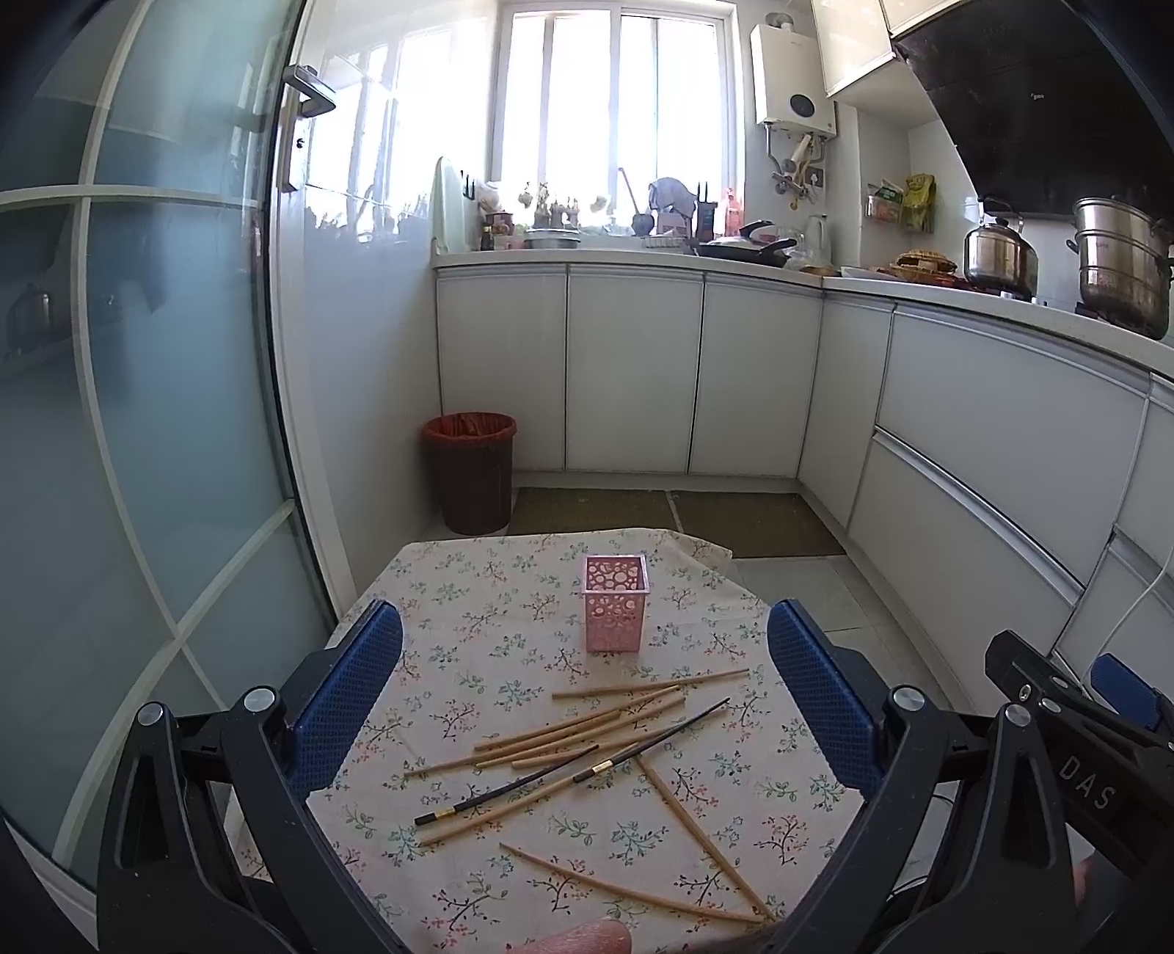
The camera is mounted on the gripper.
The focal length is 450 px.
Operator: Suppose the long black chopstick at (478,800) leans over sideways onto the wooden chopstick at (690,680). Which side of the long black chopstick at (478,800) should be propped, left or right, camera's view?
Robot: Right
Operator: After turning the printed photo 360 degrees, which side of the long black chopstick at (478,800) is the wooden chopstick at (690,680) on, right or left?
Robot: Right
